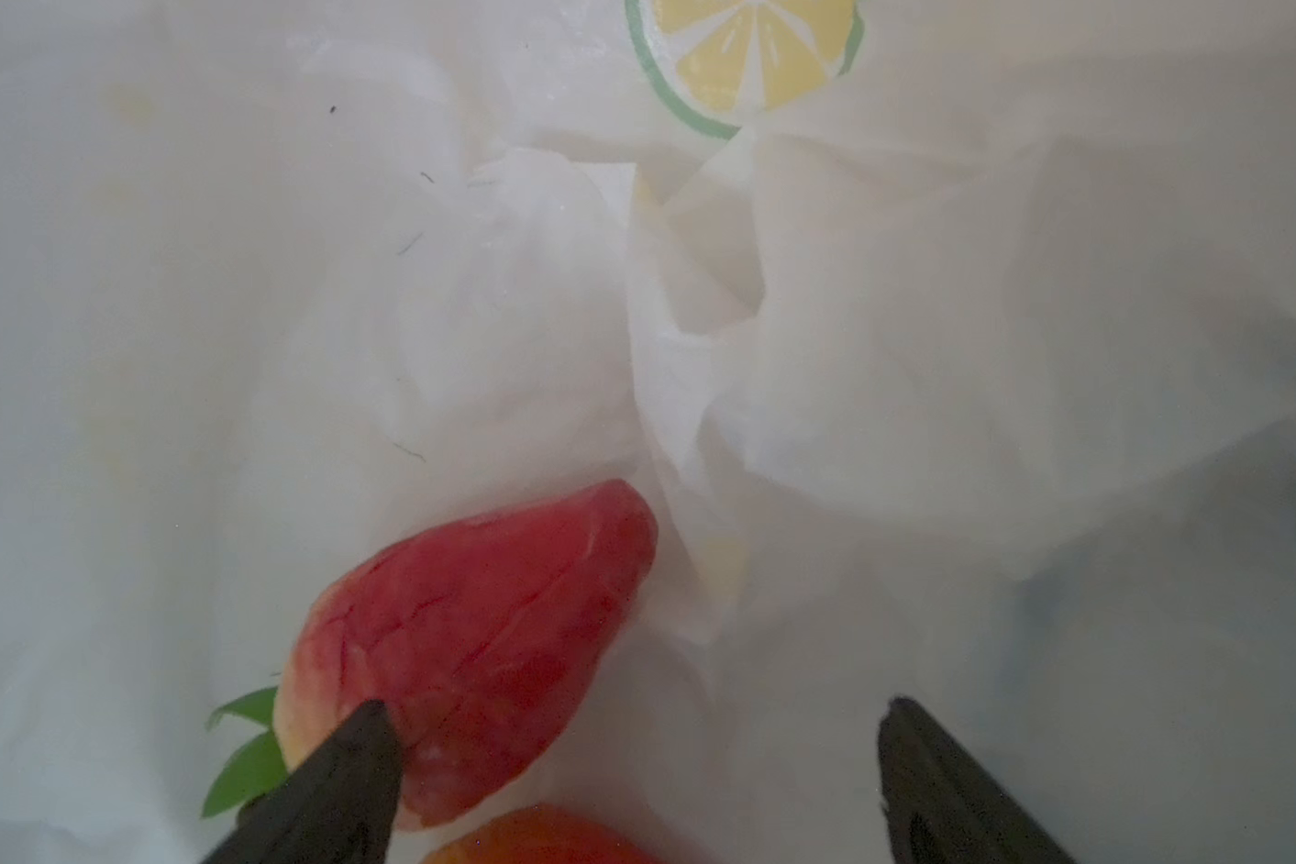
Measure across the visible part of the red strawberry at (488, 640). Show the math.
Physical size ≈ 4.8 cm
Edge pixels: (357, 567), (585, 695)
Size in pixels = √((585 - 357)² + (695 - 567)²) = 261 px
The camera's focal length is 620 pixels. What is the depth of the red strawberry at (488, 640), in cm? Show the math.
Depth = focal length × physical size / size in pixels = 620 × 4.8 / 261 = 11.4 cm
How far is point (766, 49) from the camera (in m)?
0.167
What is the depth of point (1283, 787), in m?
0.114
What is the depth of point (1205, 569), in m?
0.123
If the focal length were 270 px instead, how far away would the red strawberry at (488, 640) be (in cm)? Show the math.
Depth = focal length × physical size / size in pixels = 270 × 4.8 / 261 = 5.0 cm
